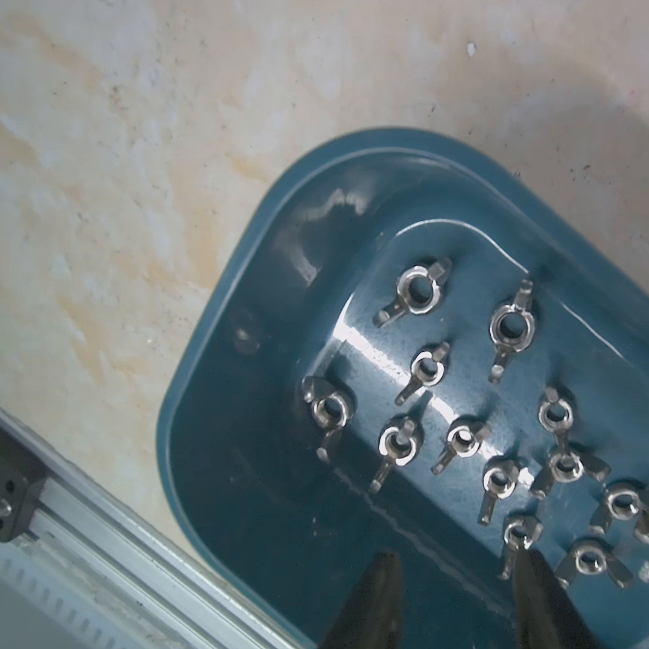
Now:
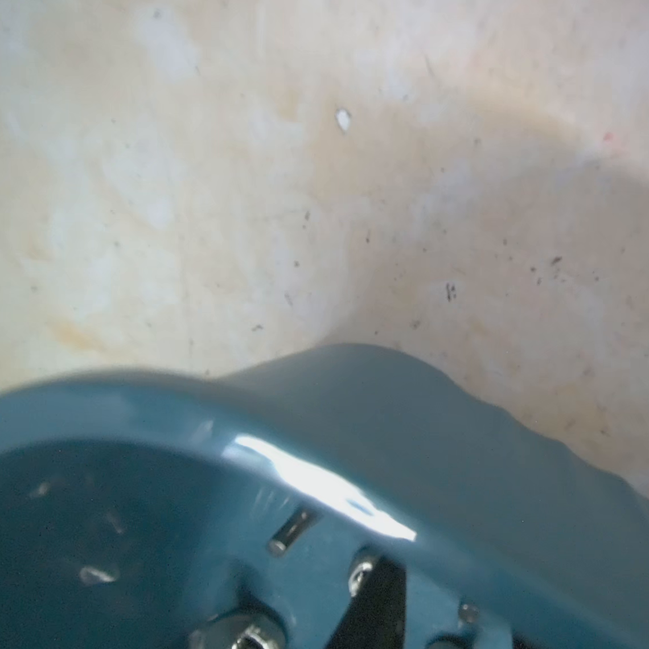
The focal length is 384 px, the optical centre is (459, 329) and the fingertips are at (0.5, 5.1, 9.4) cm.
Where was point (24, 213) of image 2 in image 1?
[230, 70]
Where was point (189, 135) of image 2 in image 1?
[364, 39]
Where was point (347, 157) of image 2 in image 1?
[468, 74]
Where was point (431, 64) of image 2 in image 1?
[534, 24]
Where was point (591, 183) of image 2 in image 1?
[617, 120]
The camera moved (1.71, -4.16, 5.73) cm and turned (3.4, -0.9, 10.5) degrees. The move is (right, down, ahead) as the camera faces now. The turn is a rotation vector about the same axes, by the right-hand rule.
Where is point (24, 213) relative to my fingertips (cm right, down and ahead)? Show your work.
Match in image 1: (230, 70)
Lens distortion: small
With the camera's turn undone = (230, 70) rotated by (-3.4, 0.9, -10.5) degrees = (206, 147)
Shift in x = 206 - 24 = 182 px
Pixels from centre = 206 - 459 = -253 px
Depth = (focal length * move right - pixels from centre * move ahead) / shift = (384 * 1.71 - (-253) * 5.73) / 182 = (656.64 - (-1449.69)) / 182 = 2106.33 / 182 = 11.6 cm
Right of the camera ~ -13.2 cm
Down from the camera ~ -3.3 cm
Offset = (right, down, depth) - fingertips = (-13.2, -3.3, 11.6) - (0.5, 5.1, 9.4) = (-13.7, -8.4, 2.2) cm
Would the fingertips close on that exact spot? no
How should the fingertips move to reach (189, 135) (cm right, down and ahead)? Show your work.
Match in image 1: (364, 39)
Lens distortion: small
With the camera's turn undone = (364, 39) rotated by (-3.4, 0.9, -10.5) degrees = (327, 95)
Shift in x = 327 - 189 = 138 px
Pixels from centre = 327 - 459 = -132 px
Depth = (focal length * move right - pixels from centre * move ahead) / shift = (384 * 1.71 - (-132) * 5.73) / 138 = (656.64 - (-756.36)) / 138 = 1413 / 138 = 10.2 cm
Right of the camera ~ -7.2 cm
Down from the camera ~ -4.8 cm
Offset = (right, down, depth) - fingertips = (-7.2, -4.8, 10.2) - (0.5, 5.1, 9.4) = (-7.7, -9.9, 0.8) cm
Would the fingertips close on that exact spot? no
